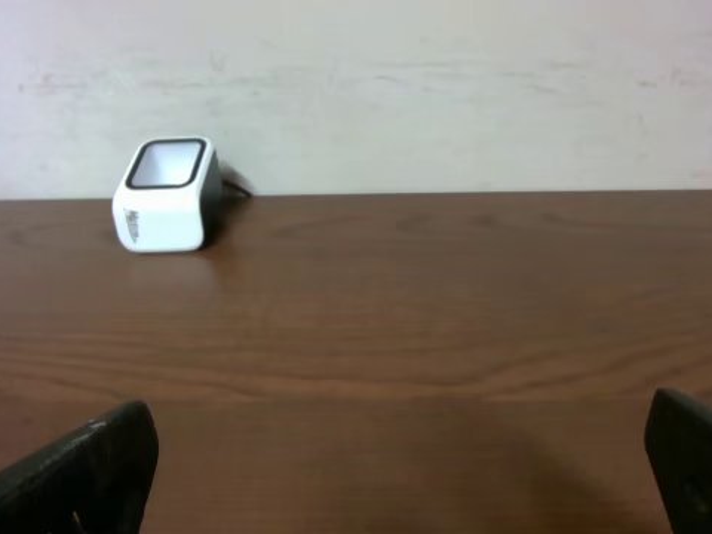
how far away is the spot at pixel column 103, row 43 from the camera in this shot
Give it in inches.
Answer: 21.8 in
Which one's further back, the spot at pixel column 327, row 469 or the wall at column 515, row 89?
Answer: the wall at column 515, row 89
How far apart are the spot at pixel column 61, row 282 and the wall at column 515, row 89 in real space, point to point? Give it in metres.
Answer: 0.512 m
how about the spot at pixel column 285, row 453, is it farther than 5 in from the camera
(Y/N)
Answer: Y
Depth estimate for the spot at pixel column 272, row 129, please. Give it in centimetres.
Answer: 58.5 cm
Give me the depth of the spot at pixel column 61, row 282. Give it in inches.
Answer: 18.7 in
